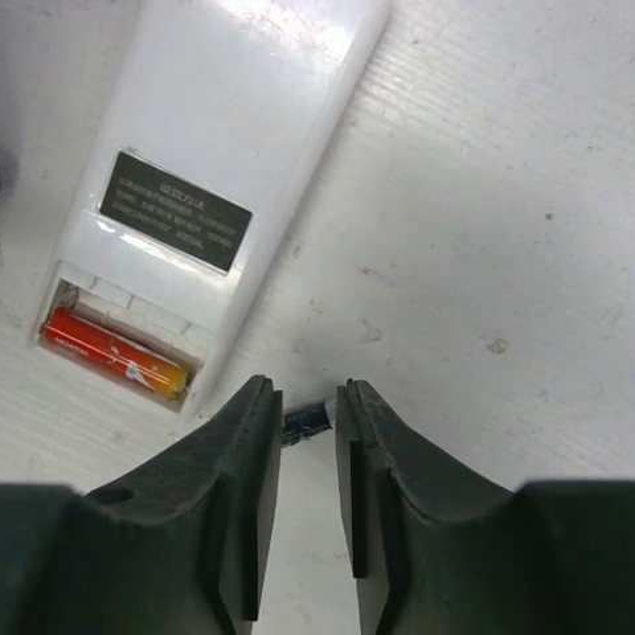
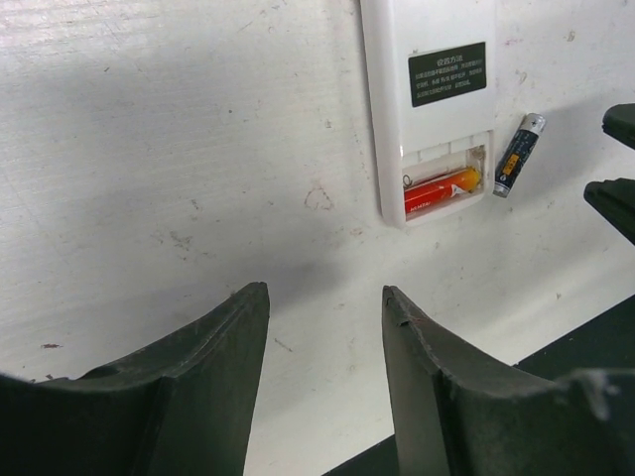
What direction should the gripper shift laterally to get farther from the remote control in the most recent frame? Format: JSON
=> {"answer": "left"}
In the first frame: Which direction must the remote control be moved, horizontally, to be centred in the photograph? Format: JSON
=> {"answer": "right"}
